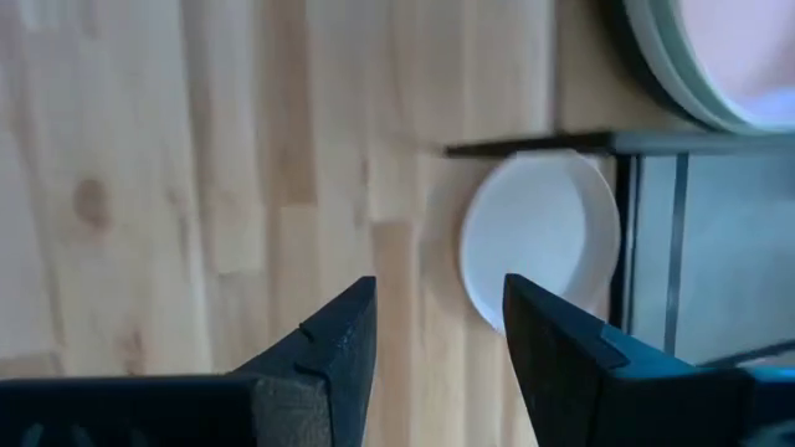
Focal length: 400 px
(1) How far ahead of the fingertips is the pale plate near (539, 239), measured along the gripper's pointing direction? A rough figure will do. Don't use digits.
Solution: twenty-eight centimetres
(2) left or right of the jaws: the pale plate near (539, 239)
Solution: right
